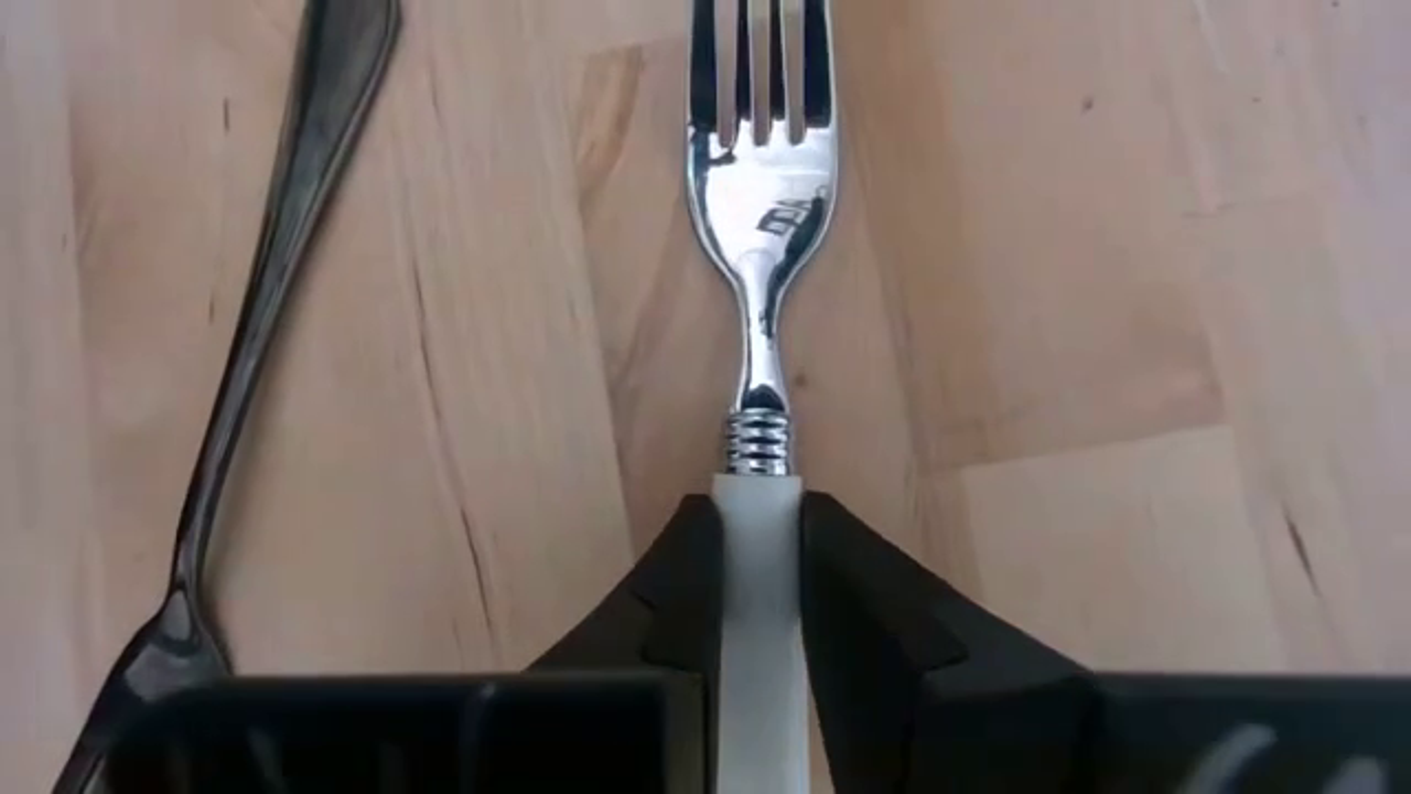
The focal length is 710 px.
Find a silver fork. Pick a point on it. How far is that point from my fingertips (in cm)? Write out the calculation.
Where the fingertips would meet: at (770, 520), depth ~ 10.9 cm
Silver fork: at (761, 186), depth ~ 9.6 cm
Forward = object depth - fingertip depth = 9.6 - 10.9 = -1.3 cm
Right of the fingertips ~ -0.2 cm
Down from the fingertips ~ -4.7 cm
Straight-line distance = sqrt(forward**2 + right**2 + down**2) = sqrt((-1.3)**2 + (-0.2)**2 + (-4.7)**2) = 4.9 cm
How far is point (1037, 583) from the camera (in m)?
0.087
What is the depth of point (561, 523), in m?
0.097
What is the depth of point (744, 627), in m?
0.093
